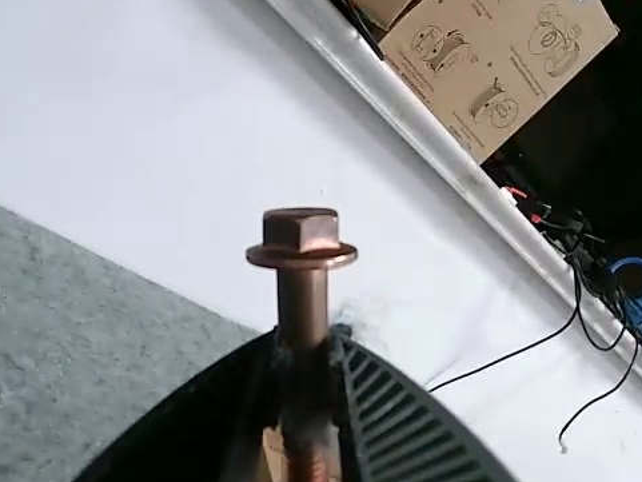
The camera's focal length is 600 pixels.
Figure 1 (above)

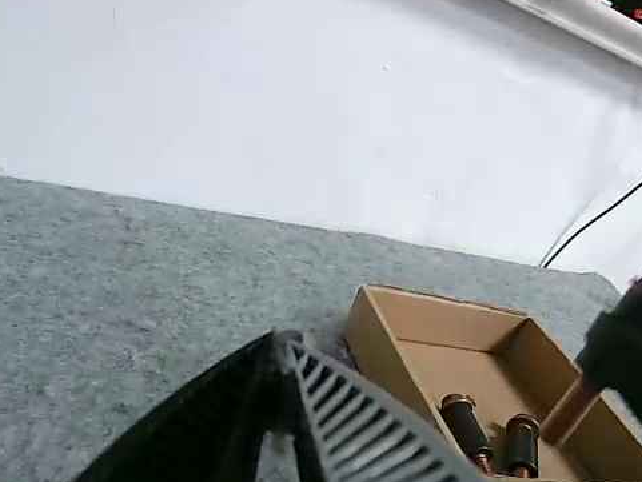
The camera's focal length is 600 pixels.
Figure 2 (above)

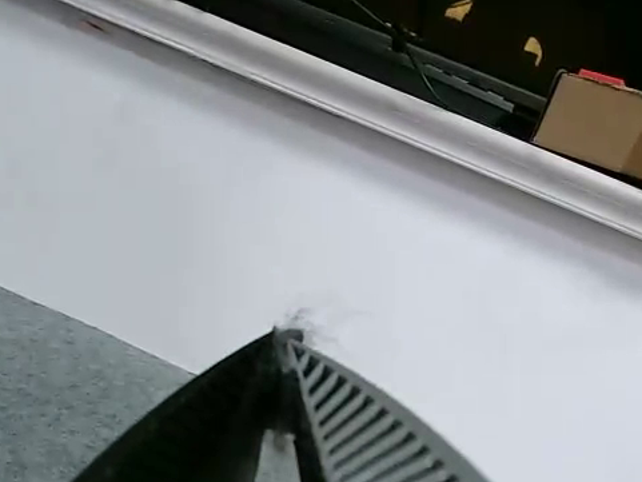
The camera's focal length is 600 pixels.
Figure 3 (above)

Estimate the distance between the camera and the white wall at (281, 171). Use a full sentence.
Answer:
The distance from the camera to the white wall at (281, 171) is 45.1cm.
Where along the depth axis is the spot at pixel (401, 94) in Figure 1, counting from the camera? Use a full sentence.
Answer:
The spot at pixel (401, 94) in Figure 1 has a depth from the camera of 52.0cm.
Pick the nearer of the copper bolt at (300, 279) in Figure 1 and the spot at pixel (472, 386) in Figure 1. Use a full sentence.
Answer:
Comparing the copper bolt at (300, 279) in Figure 1 and the spot at pixel (472, 386) in Figure 1, the smaller distance from the camera belongs to the copper bolt at (300, 279) in Figure 1.
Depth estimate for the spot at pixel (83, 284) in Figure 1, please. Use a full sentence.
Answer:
The camera depth at the spot at pixel (83, 284) in Figure 1 is 44.1cm.
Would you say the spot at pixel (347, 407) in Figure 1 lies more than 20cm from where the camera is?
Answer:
no
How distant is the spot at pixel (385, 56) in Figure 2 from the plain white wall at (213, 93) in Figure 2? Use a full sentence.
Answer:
Going straight from the plain white wall at (213, 93) in Figure 2 to the spot at pixel (385, 56) in Figure 2 covers 14.5cm.
